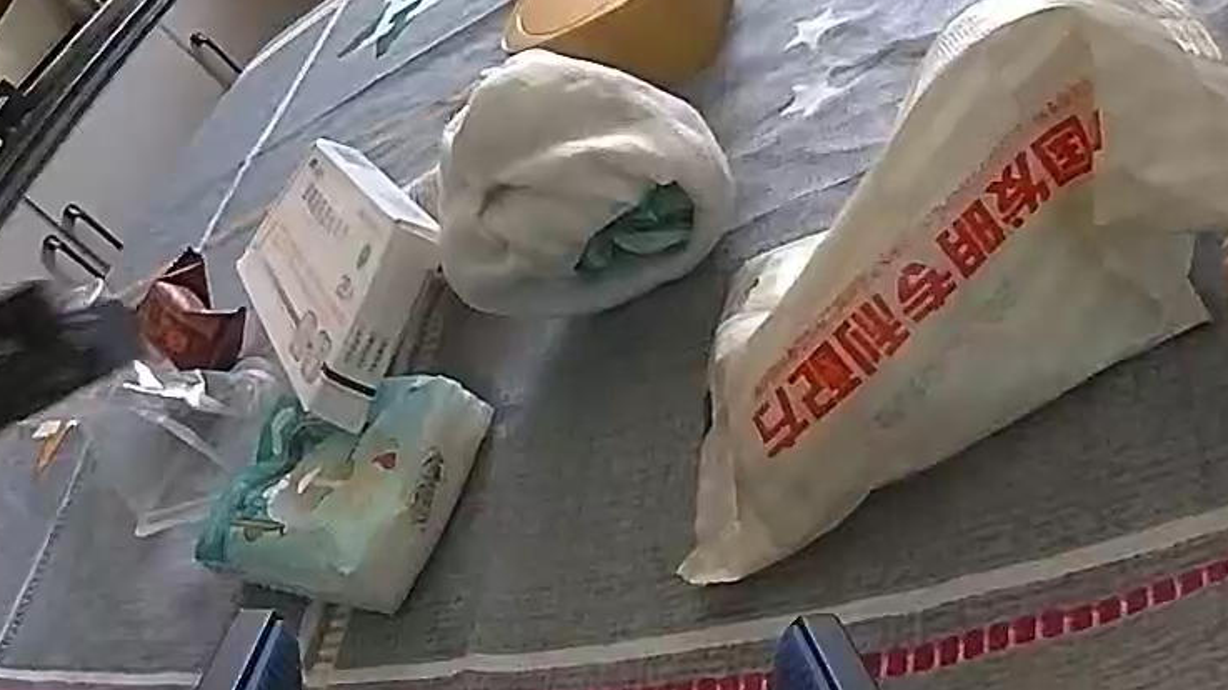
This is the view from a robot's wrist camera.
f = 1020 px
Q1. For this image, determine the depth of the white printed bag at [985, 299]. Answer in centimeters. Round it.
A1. Depth: 14 cm.

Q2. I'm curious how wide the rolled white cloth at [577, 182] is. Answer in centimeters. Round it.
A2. I'd put it at 6 cm.

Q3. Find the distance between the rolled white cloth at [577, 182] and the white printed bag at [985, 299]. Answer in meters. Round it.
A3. I get 0.09 m.

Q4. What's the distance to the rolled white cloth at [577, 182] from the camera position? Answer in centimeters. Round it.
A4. Somewhere near 20 cm.

